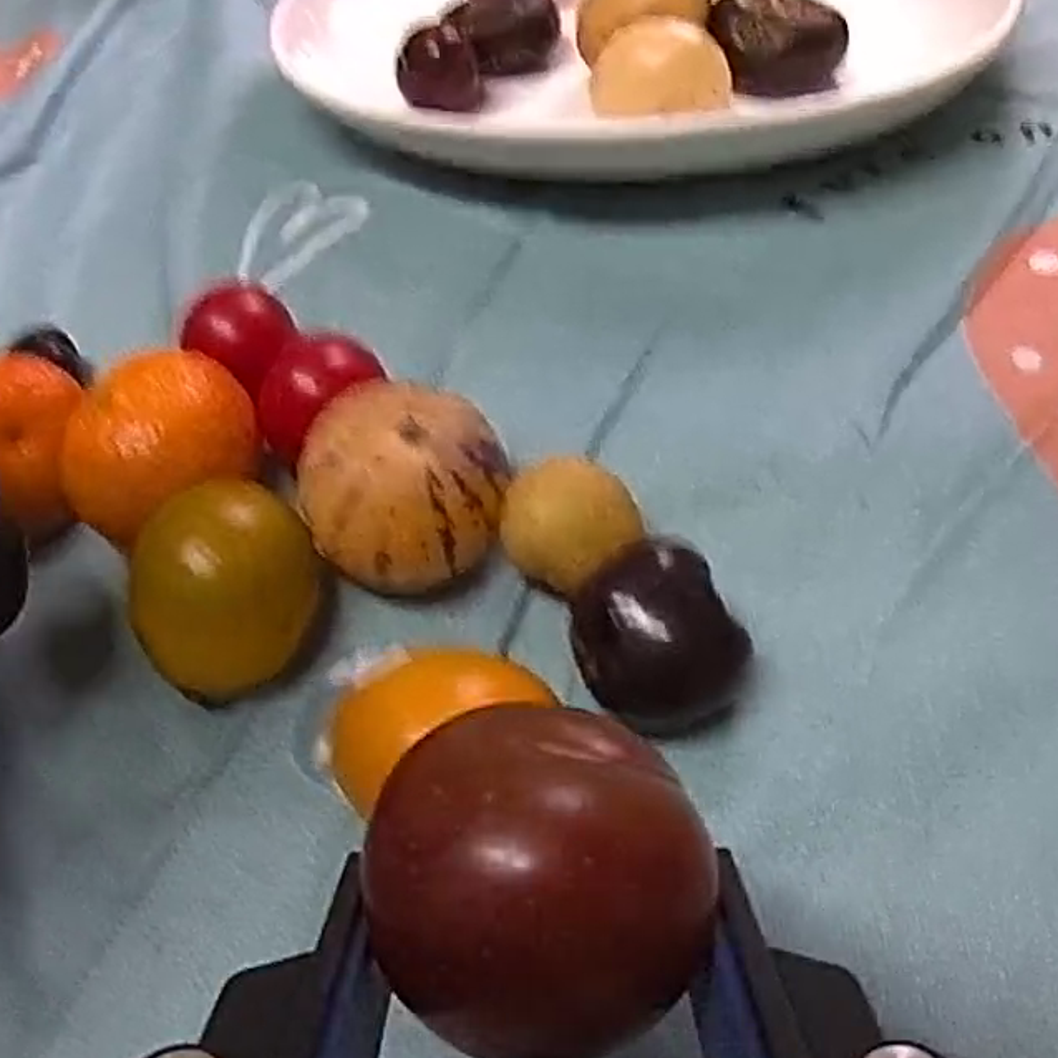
Q: How far into the scene is the desk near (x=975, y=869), counting from the camera? I need it in centimetres. Round it. Number only.
A: 16
Q: I'd like the distance from the camera to the reddish-brown plum. I need it in centimetres. Round it. Number only.
A: 9
Q: 2 cm of clearance, enough for the reddish-brown plum? Write 1 for yes and 0 for no.
A: 0
